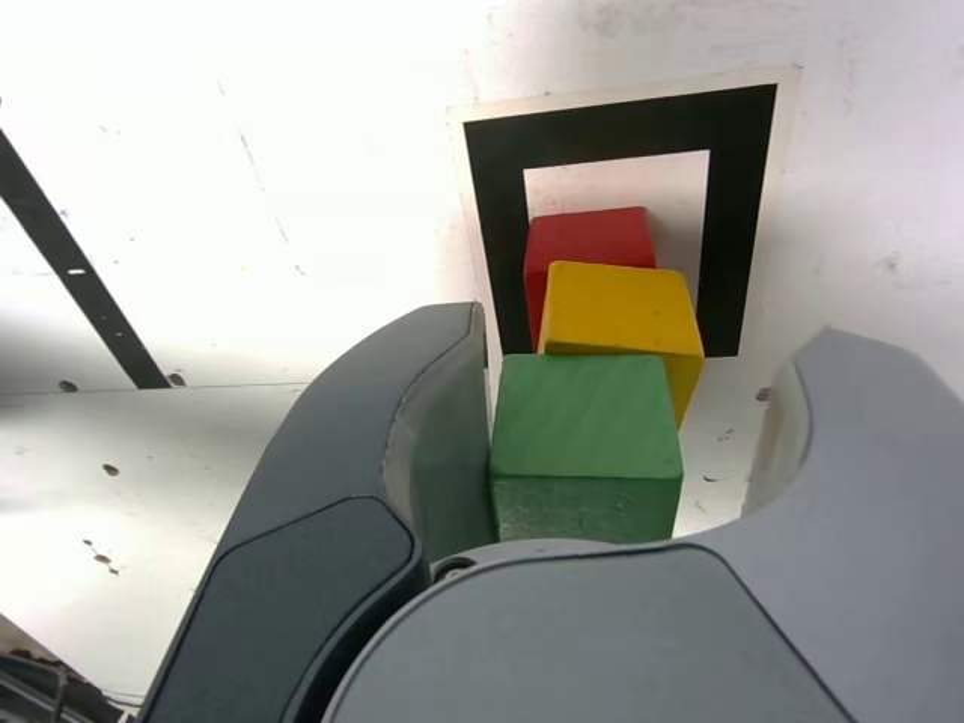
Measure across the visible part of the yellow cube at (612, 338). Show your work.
Real size ~ 4.0 cm
Opposite edges: (542, 329), (703, 351)
Apparent size = sqrt((703 - 542)**2 + (351 - 329)**2) = 162 px
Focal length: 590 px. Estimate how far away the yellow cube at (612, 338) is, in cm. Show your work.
Depth = focal length * real size / apparent size = 590 * 4.0 / 162 = 14.6 cm
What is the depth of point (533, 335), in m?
0.206
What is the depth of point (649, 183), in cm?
19.9
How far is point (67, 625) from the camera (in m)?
0.499
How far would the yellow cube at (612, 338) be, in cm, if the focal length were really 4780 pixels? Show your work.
Depth = focal length * real size / apparent size = 4780 * 4.0 / 162 = 118.0 cm
